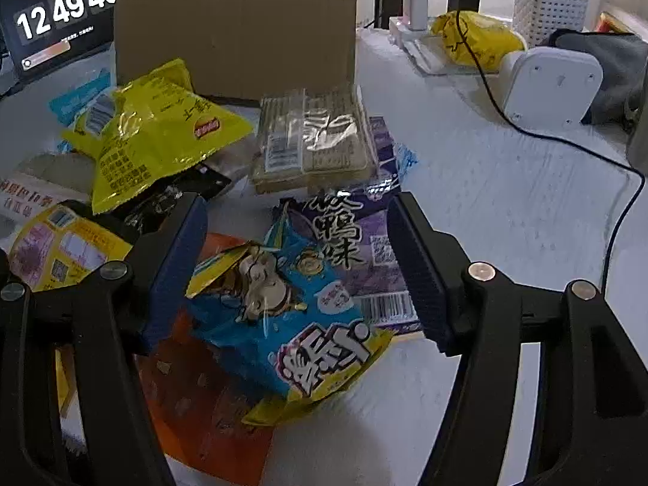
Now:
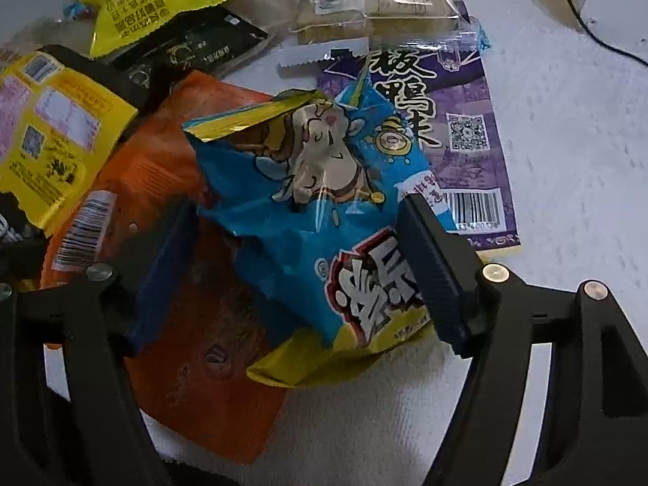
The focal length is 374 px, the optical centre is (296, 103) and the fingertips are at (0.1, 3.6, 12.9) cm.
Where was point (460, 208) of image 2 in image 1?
[381, 307]
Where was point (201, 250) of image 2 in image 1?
[199, 366]
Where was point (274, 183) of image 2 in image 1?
[235, 310]
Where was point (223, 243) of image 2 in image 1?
[209, 349]
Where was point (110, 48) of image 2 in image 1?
[109, 205]
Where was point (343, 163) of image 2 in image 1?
[276, 288]
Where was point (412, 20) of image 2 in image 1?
[340, 172]
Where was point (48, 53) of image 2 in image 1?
[67, 206]
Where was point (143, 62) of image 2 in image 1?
[135, 213]
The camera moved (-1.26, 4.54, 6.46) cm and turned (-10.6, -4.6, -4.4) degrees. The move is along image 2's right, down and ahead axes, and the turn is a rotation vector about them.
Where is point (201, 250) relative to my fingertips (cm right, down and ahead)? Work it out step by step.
Same point in image 1: (199, 366)
Lens distortion: too large to triangulate
Depth: about 11.3 cm
Right of the camera: about -3.1 cm
Down from the camera: about 4.8 cm
Offset = (right, down, depth) - fingertips = (-3.1, 4.8, 11.3) - (0.1, 3.6, 12.9) = (-3.2, 1.2, -1.6) cm
Is that point where the fingertips would close? maybe
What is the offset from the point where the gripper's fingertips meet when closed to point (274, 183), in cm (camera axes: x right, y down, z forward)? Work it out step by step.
Same point in image 1: (235, 310)
Lens distortion: too large to triangulate
Depth: about 10.6 cm
Right of the camera = (x - centre x) * depth / focal length = (274 - 296) * 10.6 / 374 = -0.6 cm
Down from the camera = (y - centre y) * depth / focal length = (183 - 103) * 10.6 / 374 = 2.3 cm
Offset = (right, down, depth) - fingertips = (-0.6, 2.3, 10.6) - (0.1, 3.6, 12.9) = (-0.7, -1.3, -2.3) cm
Is that point where the fingertips would close? no
